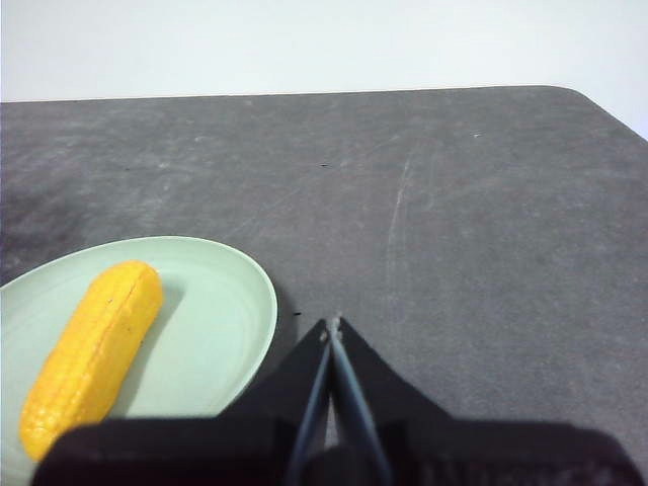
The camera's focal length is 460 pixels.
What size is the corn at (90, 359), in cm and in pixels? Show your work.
Real size: about 12.6 cm
Edge pixels: (39, 460), (141, 262)
Size in the image = sqrt((141 - 39)^2 + (460 - 262)^2) = 223 px
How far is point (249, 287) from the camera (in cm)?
31.5
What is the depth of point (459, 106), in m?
0.660
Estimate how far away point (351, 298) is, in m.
0.323
